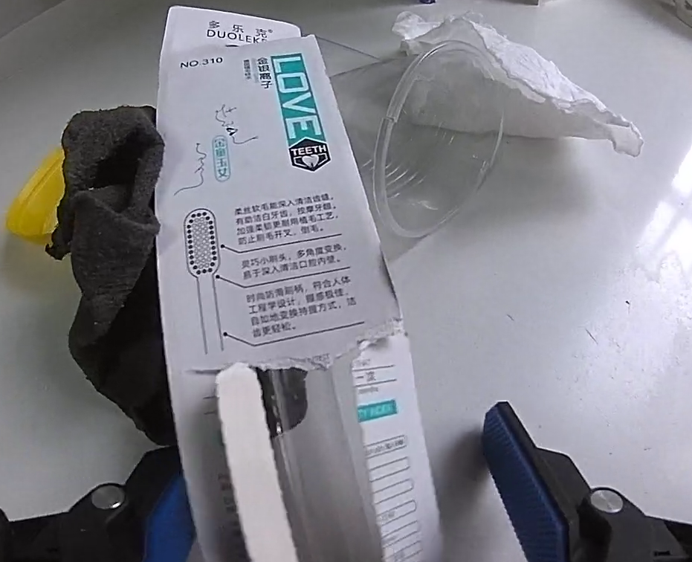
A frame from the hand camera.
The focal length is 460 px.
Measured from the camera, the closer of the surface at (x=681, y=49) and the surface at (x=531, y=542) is the surface at (x=531, y=542).
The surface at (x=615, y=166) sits 184 millimeters from the camera.
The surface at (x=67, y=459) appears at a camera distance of 120 millimeters.
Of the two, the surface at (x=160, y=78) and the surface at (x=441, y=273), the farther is the surface at (x=441, y=273).
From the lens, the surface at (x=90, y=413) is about 129 millimeters away.
